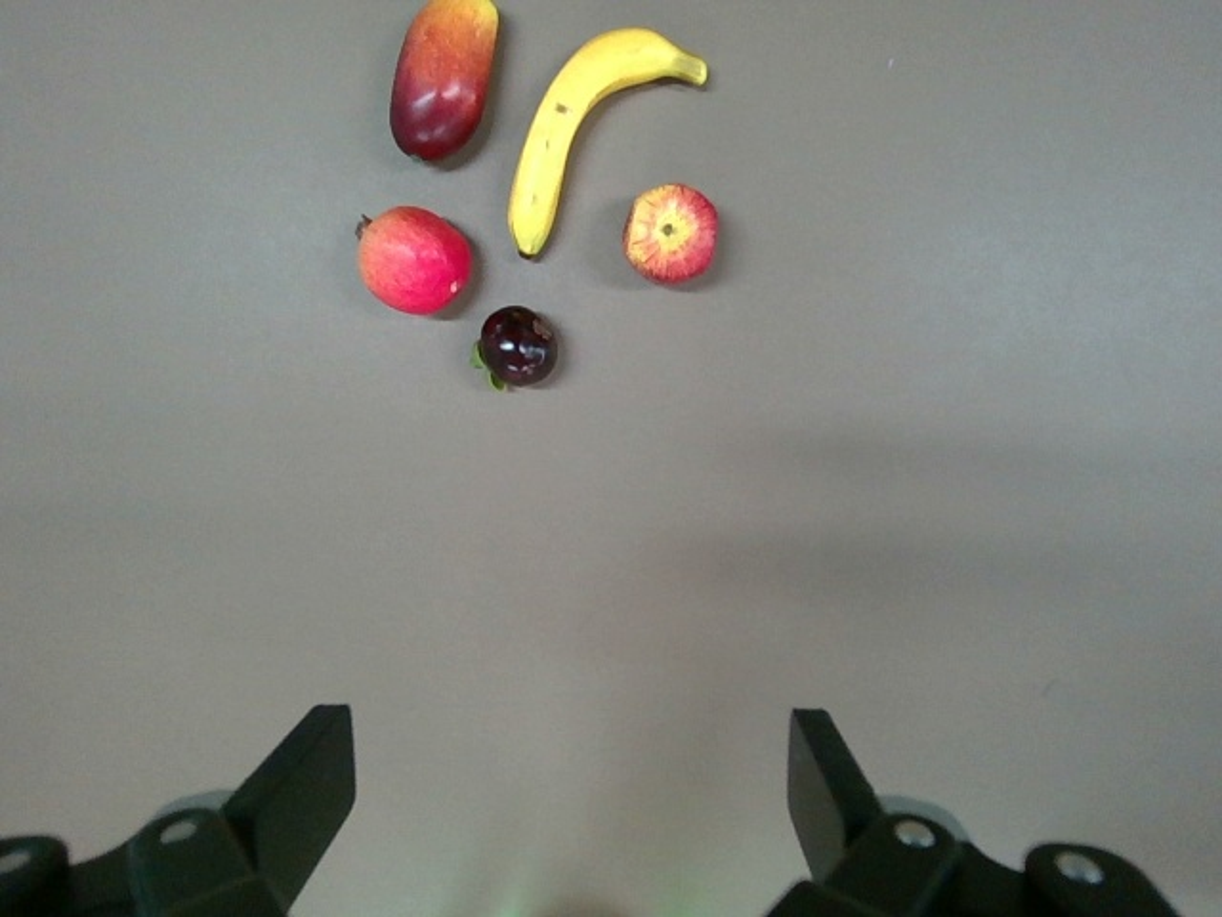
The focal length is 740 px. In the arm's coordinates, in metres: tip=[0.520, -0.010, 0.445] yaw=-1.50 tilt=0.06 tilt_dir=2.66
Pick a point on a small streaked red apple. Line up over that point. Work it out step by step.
Small streaked red apple: at (673, 220)
Going straight down, the gripper lands at: (623, 463)
Offset right in the picture ≈ 0.041 m
Offset up in the picture ≈ 0.181 m
Picture right, in the arm's axes = (cos(yaw), sin(yaw)) = (cos(-1.50), sin(-1.50)) = (0.071, -0.997)
Picture up, in the arm's axes = (-sin(yaw), cos(yaw)) = (0.997, 0.071)
Move = offset right × picture right + offset up × picture up = 0.041 × (0.071, -0.997) + 0.181 × (0.997, 0.071) = (0.183, -0.028) m
New position = tip + move = (0.520, -0.010) + (0.183, -0.028) = (0.703, -0.038) m
Length of the move = √(0.183² + (-0.028)²) = 0.185 m
Lined up before moving (within 0.02 m)? 0.185 ≥ 0.02, so no
